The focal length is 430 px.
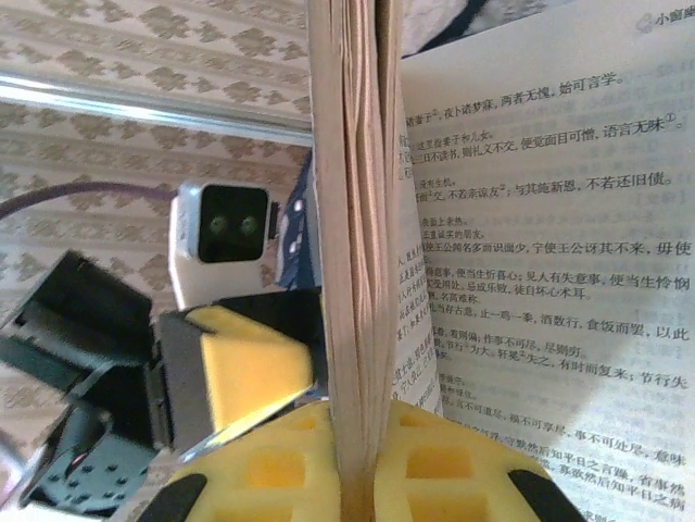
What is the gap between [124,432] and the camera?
0.261m

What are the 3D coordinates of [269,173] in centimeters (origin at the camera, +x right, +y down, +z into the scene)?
(-17.3, -18.6, 90.6)

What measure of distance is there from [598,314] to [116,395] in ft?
0.925

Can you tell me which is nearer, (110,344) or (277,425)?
(277,425)

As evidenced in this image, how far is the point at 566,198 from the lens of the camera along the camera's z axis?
114 mm

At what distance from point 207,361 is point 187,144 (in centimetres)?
80.4

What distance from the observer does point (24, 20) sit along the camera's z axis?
62.4 cm

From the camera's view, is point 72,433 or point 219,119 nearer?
point 72,433

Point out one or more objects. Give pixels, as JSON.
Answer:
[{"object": "pale pages", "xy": [353, 218]}]

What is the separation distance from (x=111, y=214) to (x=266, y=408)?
2.497 ft

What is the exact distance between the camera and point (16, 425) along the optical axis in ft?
2.111

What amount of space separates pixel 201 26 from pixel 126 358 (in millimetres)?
589

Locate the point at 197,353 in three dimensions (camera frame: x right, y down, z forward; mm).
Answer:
(-56, 34, 155)

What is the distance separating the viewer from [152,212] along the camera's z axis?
0.802 metres

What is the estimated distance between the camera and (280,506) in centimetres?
5.7

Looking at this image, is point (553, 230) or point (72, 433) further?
point (72, 433)

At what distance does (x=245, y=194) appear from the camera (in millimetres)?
222

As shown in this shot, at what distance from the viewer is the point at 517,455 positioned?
0.220 feet
